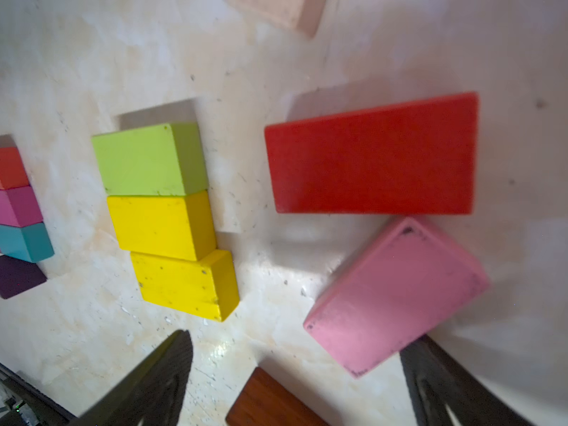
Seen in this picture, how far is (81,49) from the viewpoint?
13.6cm

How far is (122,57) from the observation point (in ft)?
0.406

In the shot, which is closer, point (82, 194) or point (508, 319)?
point (508, 319)

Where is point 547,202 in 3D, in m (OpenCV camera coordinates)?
(0.079, -0.003, 0.067)

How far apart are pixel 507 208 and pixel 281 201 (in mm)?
74

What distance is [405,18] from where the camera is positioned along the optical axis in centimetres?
6.9

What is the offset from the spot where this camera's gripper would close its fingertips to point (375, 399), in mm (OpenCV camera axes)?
(39, 35, 18)

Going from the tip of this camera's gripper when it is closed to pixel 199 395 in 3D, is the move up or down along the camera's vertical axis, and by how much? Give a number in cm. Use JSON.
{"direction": "down", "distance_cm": 7.8}

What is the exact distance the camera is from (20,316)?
1.058 feet

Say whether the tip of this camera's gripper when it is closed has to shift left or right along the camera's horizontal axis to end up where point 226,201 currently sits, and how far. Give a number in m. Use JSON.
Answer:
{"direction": "left", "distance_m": 0.034}

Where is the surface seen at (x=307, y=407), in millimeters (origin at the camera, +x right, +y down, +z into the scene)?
(13, 100, 135)

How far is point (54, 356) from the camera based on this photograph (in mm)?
308

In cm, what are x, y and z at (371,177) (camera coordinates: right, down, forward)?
(2.8, -1.1, 7.4)

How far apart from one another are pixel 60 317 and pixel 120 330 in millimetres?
108

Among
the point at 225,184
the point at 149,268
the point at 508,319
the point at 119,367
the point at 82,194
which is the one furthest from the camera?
the point at 119,367

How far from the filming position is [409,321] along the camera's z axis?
0.079m

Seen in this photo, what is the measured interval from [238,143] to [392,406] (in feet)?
0.438

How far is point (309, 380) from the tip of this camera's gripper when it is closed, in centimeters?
4.9

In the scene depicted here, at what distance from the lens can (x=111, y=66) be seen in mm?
129

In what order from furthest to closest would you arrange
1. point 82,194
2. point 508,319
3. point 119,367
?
1. point 119,367
2. point 82,194
3. point 508,319

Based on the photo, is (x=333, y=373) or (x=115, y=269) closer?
(x=333, y=373)

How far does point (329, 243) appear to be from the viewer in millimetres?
102

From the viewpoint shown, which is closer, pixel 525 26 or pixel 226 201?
pixel 525 26

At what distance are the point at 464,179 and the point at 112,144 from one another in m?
0.149

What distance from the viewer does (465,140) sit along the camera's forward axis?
59 mm

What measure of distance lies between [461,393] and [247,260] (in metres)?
0.094
